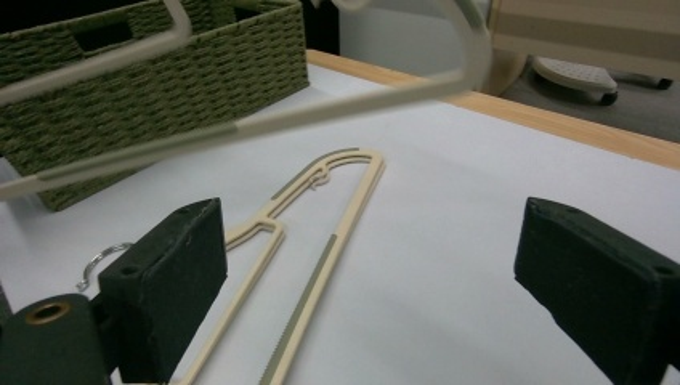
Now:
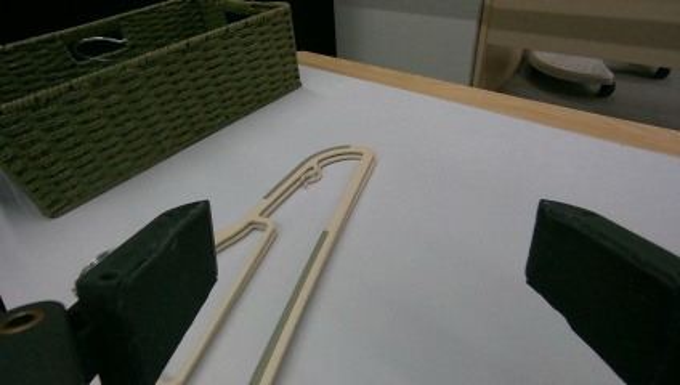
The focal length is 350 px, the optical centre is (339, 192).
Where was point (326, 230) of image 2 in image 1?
[335, 233]
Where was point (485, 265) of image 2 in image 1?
[494, 275]
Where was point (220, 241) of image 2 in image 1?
[228, 241]
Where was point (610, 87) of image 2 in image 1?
[612, 96]
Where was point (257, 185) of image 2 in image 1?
[264, 184]
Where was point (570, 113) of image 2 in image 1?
[578, 123]
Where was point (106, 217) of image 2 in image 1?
[111, 212]
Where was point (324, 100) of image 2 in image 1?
[332, 100]
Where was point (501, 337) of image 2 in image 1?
[510, 349]
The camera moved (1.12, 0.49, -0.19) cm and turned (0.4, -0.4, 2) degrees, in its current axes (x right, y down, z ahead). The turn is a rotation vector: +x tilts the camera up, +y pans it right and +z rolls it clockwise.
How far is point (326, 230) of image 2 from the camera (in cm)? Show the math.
In image 1: (335, 233)
Lens distortion: small
Without the rotation = (335, 233) rotated by (-0.4, 0.4, -2) degrees = (339, 236)
Parallax in x = 339 - 326 = 13 px
Pixels from centre = 339 - 339 = 0 px
Depth = (focal length * move right - pixels from centre * move ahead) / parallax = (350 * 1.12 - 0 * (-0.19)) / 13 = (392 - 0) / 13 = 392 / 13 = 30.2 cm
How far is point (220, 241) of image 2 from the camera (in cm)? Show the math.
In image 1: (228, 241)
Lens distortion: small
Without the rotation = (228, 241) rotated by (-0.4, 0.4, -2) degrees = (232, 247)
Parallax in x = 232 - 220 = 12 px
Pixels from centre = 232 - 339 = -107 px
Depth = (focal length * move right - pixels from centre * move ahead) / parallax = (350 * 1.12 - (-107) * (-0.19)) / 12 = (392 - 20.33) / 12 = 371.67 / 12 = 31.0 cm
